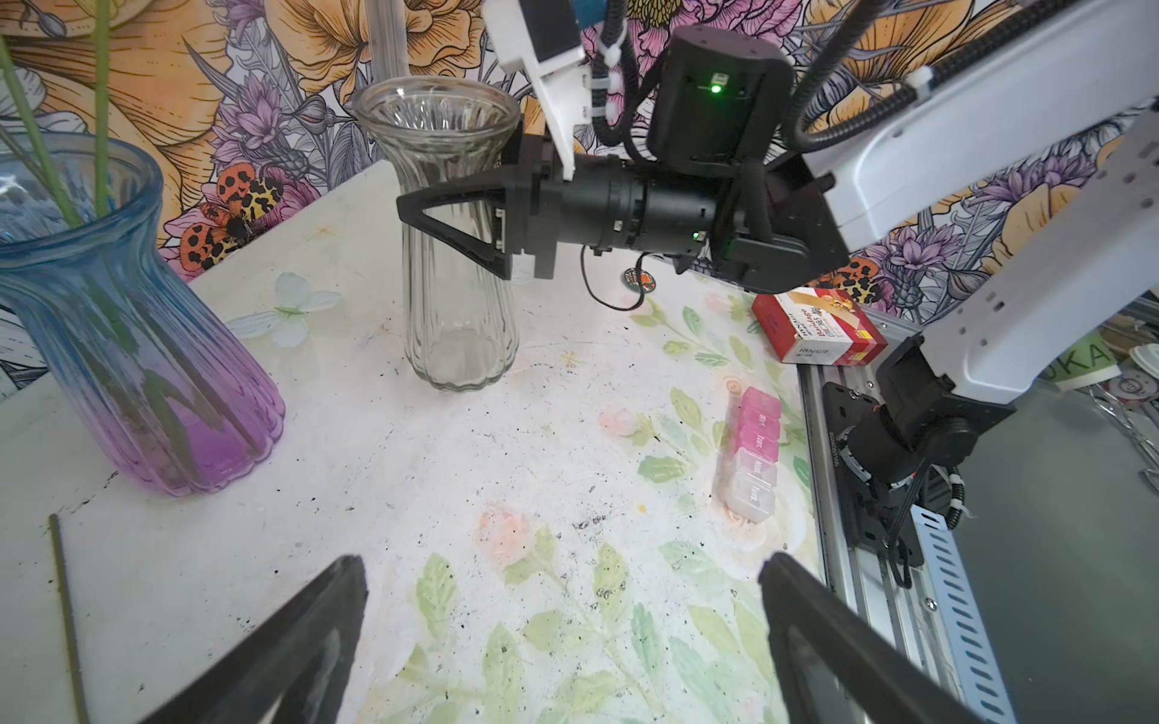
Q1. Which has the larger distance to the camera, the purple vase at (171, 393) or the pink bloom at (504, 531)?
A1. The pink bloom.

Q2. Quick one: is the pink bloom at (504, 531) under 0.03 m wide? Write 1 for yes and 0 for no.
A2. 0

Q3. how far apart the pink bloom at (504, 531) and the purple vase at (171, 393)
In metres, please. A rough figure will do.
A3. About 0.25 m.

